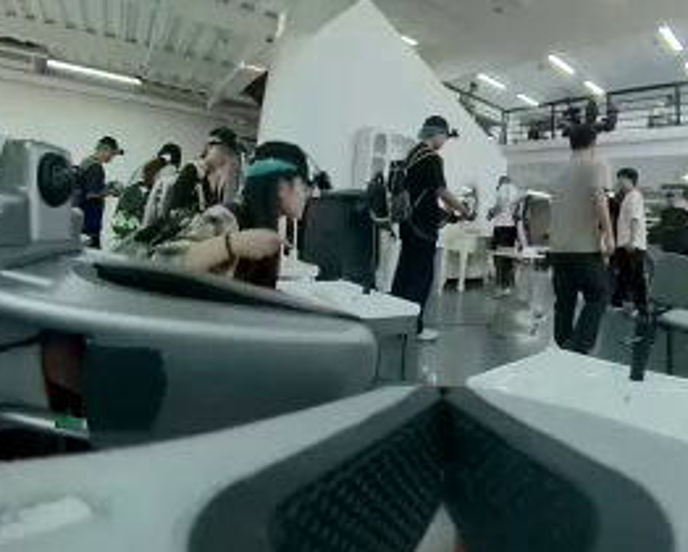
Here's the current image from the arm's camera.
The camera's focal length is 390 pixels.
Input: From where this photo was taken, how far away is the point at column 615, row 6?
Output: Roughly 4.75 m from the viewpoint.
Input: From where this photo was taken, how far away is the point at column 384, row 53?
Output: Roughly 4.32 m from the viewpoint.
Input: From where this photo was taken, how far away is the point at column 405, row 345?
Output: Roughly 1.74 m from the viewpoint.
